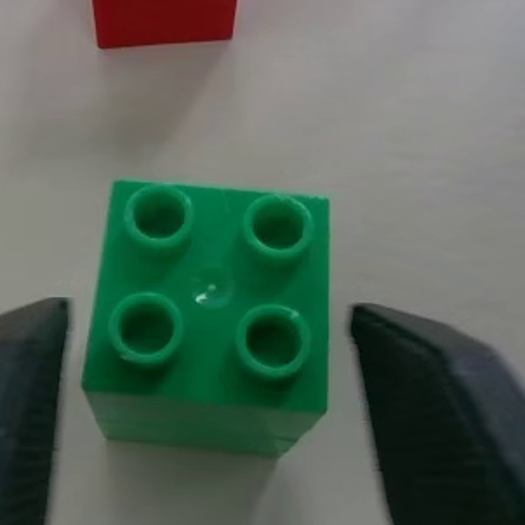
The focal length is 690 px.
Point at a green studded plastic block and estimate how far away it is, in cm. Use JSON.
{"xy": [207, 348], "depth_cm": 9.3}
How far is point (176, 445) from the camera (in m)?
0.120
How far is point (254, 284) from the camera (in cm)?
9.5
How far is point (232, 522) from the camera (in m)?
0.113
